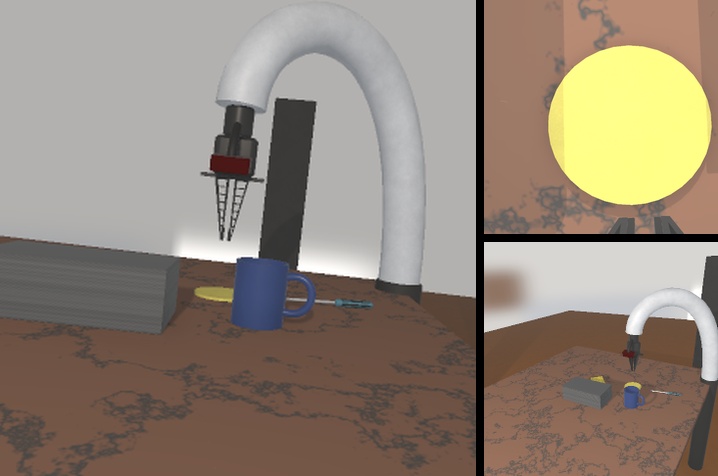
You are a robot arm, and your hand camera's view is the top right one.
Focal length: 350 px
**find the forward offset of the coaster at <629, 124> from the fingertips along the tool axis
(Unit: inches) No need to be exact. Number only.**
3

